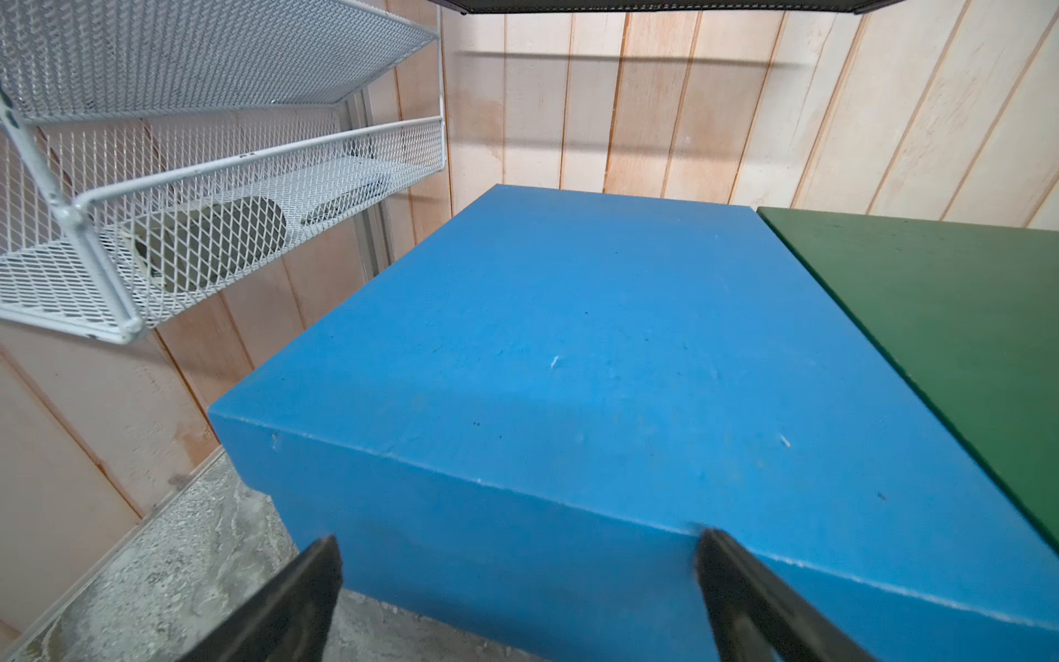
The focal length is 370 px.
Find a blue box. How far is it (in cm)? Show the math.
Position in the image: (597, 380)
Opposite edges: (213, 423), (939, 423)
Size in pixels = 939 − 213 = 726 px
Actual size ≈ 25.0 cm
Depth = focal length × actual size / size in pixels = 370 × 25.0 / 726 = 12.7 cm
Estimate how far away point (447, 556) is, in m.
0.136
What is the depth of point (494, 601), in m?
0.146
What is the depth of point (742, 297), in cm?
19.6
